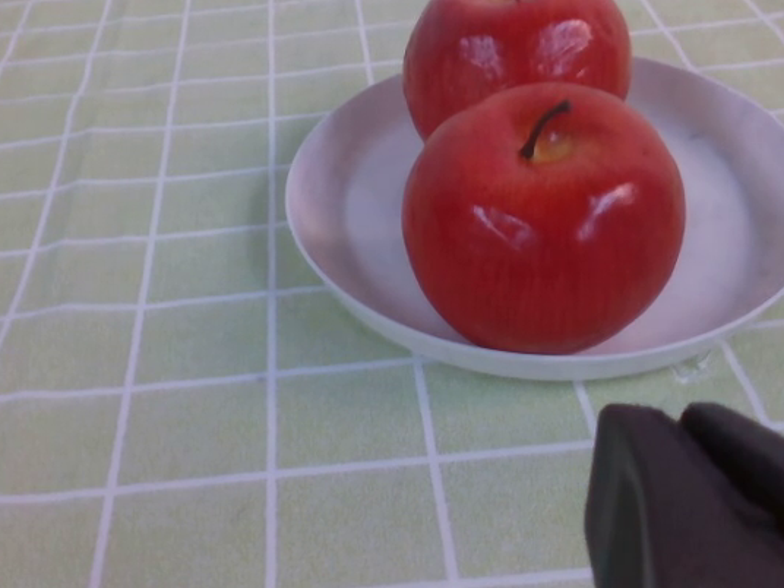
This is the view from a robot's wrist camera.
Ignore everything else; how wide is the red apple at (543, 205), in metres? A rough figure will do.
Around 0.08 metres

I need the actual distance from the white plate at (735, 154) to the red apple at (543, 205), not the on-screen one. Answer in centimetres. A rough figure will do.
Around 14 centimetres

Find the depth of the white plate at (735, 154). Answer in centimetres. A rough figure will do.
Around 33 centimetres

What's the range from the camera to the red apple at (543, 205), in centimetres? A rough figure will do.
Around 23 centimetres

